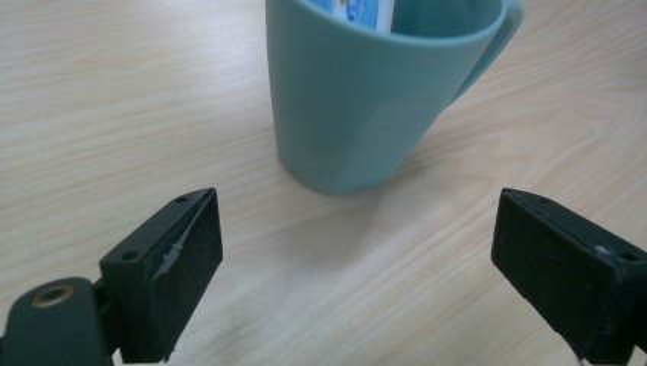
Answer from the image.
What's the camera depth reading for point (x=489, y=285)? about 16.5 centimetres
i need the depth for point (x=406, y=115) about 12.4 centimetres
camera to point (x=409, y=96) distance pls about 11.3 centimetres
I want the one farther from the camera, point (x=515, y=276) or point (x=432, y=104). point (x=432, y=104)
Point (x=373, y=31) and point (x=377, y=217): distance? about 10.4 centimetres
From where the camera is, is point (x=377, y=217) the more distant one compared to point (x=373, y=31)? Write 1 for yes and 0 for no. 1
